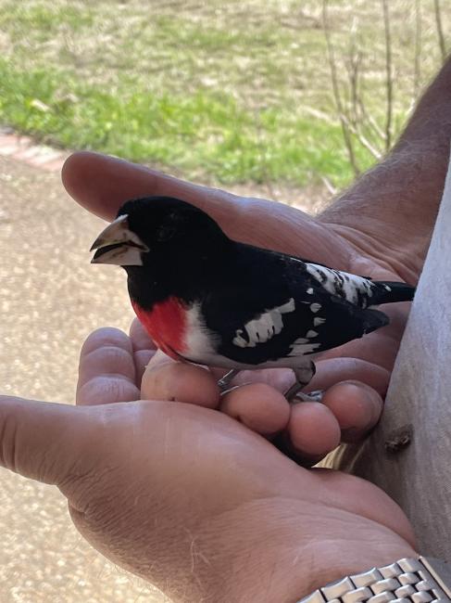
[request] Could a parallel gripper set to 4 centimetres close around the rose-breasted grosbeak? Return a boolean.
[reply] false
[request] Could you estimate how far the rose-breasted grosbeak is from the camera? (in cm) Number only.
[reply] 52.3
